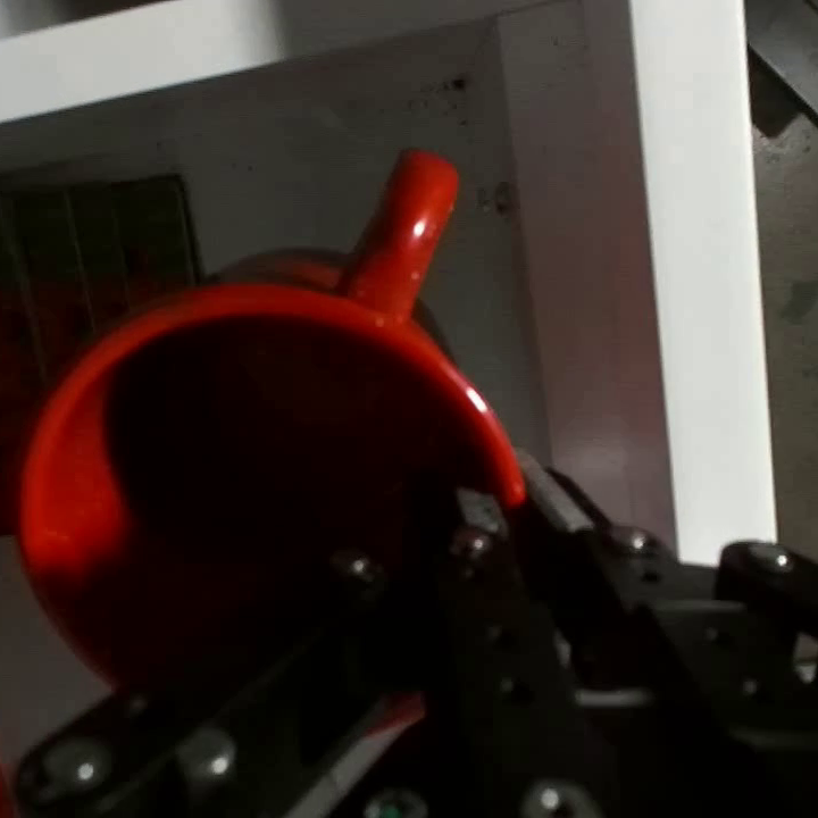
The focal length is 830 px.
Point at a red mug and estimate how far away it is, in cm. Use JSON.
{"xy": [245, 422], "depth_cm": 21.0}
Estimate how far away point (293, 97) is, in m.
0.244
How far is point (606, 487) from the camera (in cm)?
17.1
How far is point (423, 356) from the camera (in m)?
0.135
